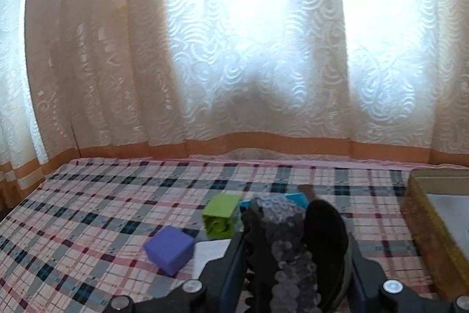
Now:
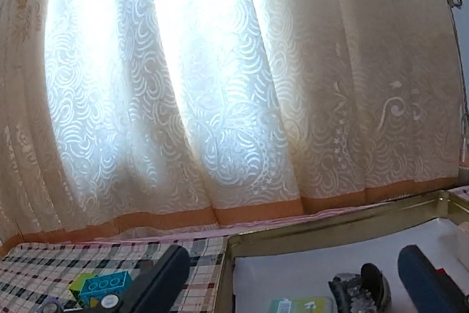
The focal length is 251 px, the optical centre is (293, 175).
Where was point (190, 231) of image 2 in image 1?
[321, 159]
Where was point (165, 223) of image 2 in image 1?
[294, 147]
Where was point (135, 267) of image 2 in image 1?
[271, 190]
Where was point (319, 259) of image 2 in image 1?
[465, 204]
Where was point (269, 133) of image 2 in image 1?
[428, 84]
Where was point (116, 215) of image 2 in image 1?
[228, 132]
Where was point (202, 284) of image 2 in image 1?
[367, 213]
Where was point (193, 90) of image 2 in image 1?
[368, 23]
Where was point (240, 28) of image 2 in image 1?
out of view
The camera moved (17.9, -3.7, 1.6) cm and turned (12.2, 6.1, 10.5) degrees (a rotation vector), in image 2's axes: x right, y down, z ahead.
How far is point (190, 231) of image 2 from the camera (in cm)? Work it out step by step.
Same point in image 1: (321, 159)
Lens distortion: too large to triangulate
Depth by eye ≈ 37.7 cm
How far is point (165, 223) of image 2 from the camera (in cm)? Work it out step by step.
Same point in image 1: (294, 147)
Lens distortion: too large to triangulate
Depth by eye ≈ 38.9 cm
